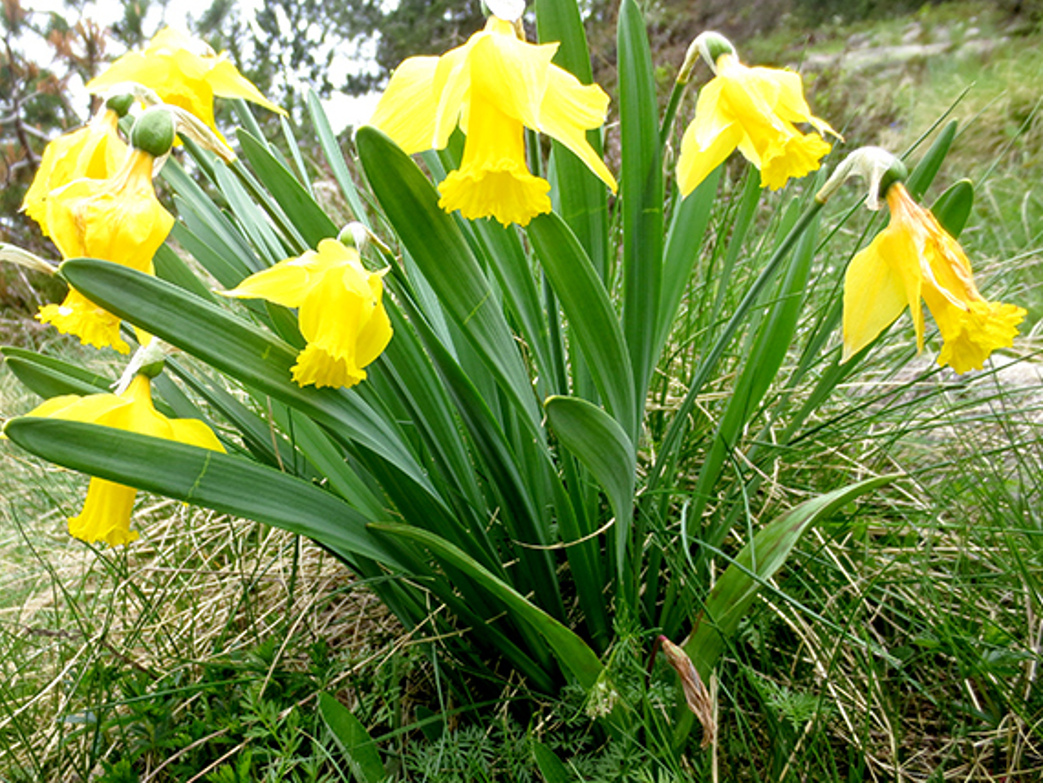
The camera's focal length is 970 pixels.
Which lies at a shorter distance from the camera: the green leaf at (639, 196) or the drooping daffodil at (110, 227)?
The drooping daffodil.
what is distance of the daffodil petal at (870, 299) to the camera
About 11.6 inches.
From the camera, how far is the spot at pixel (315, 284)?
About 10.9 inches.
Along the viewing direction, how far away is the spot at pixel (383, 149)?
About 11.1 inches.
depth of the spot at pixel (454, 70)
About 10.6 inches.
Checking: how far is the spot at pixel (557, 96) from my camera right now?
About 11.0 inches.
